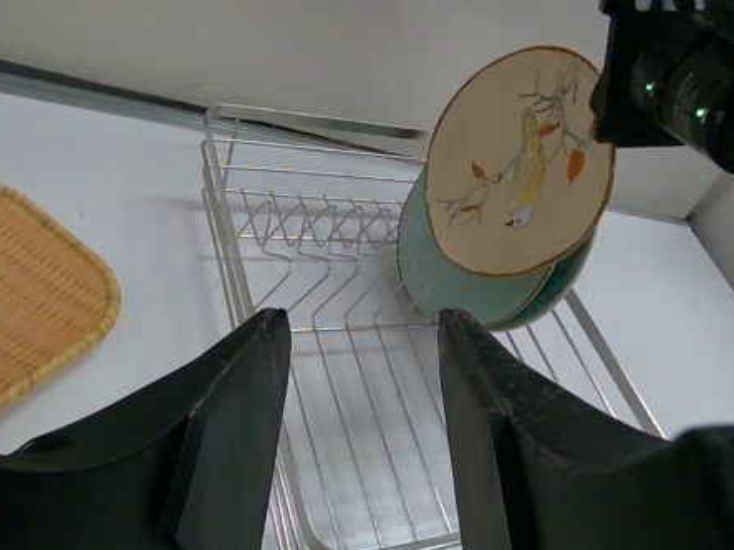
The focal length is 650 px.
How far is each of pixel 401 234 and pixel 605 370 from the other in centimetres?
26.8

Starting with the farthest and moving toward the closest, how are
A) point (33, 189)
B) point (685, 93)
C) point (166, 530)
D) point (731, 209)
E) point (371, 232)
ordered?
point (731, 209) → point (371, 232) → point (33, 189) → point (685, 93) → point (166, 530)

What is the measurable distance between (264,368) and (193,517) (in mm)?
45

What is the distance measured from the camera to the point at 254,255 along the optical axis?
2.030 feet

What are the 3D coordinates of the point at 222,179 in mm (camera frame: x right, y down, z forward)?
(-135, -90, 610)

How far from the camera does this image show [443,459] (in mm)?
547

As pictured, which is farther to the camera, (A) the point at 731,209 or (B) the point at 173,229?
(A) the point at 731,209

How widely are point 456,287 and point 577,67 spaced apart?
221 millimetres

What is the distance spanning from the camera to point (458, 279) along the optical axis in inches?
23.78

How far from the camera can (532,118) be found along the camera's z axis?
0.536m

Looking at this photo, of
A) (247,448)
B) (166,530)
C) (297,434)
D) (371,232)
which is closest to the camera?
(166,530)

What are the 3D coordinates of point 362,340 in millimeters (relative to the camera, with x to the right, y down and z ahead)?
(-4, 60, 601)

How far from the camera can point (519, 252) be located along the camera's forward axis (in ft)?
1.775

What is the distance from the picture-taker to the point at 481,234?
0.571 metres

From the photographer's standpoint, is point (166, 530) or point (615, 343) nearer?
point (166, 530)

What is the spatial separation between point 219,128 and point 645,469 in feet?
2.397

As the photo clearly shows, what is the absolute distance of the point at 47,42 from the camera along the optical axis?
2.112 feet

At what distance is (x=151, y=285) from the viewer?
551 mm

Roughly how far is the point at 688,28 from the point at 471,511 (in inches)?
12.98

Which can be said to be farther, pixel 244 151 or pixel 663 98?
pixel 244 151

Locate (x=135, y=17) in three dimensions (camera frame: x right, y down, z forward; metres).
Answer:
(-0.232, -0.258, 0.641)

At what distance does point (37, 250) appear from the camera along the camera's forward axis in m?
0.512

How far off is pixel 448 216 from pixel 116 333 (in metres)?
0.301
